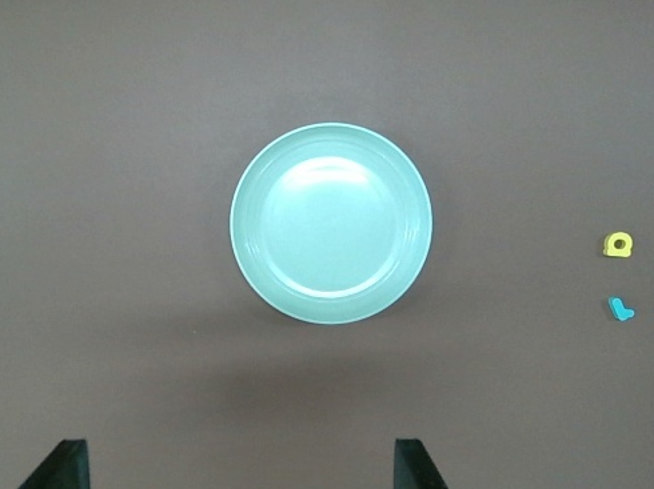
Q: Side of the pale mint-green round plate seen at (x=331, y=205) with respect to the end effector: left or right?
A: right
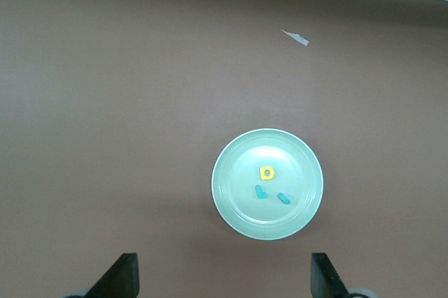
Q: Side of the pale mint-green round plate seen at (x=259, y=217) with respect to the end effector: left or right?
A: right
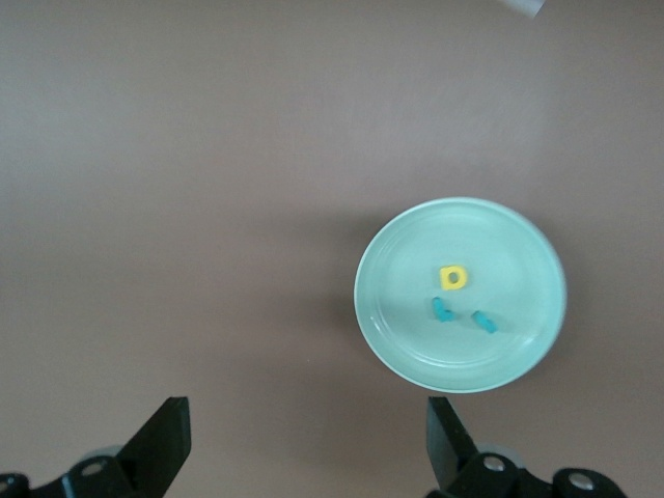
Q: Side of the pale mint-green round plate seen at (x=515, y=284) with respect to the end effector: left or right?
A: right
